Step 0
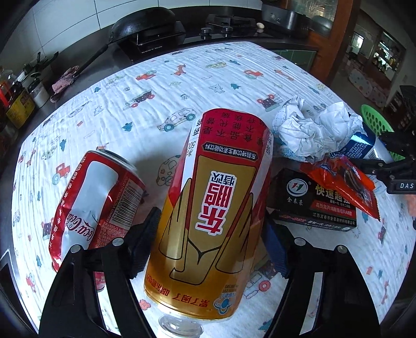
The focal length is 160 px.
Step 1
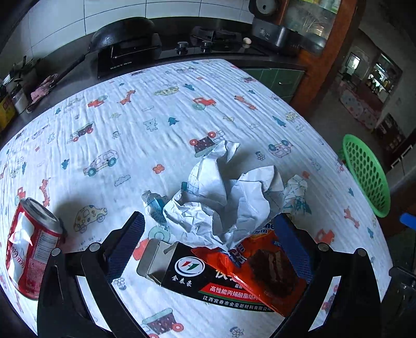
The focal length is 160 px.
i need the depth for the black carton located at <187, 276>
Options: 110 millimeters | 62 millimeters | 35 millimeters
110 millimeters
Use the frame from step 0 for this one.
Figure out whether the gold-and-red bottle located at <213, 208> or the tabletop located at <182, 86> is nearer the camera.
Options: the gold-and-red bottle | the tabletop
the gold-and-red bottle
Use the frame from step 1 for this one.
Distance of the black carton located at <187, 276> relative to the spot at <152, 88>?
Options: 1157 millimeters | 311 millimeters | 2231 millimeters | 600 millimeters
311 millimeters
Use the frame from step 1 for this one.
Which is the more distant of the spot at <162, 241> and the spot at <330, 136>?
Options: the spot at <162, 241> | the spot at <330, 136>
the spot at <330, 136>
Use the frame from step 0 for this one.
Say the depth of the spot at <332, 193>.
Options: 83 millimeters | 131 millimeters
131 millimeters
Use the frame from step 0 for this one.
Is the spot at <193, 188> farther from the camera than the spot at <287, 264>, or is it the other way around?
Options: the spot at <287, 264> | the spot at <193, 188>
the spot at <193, 188>
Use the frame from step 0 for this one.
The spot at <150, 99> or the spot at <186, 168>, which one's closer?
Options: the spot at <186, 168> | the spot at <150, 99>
the spot at <186, 168>
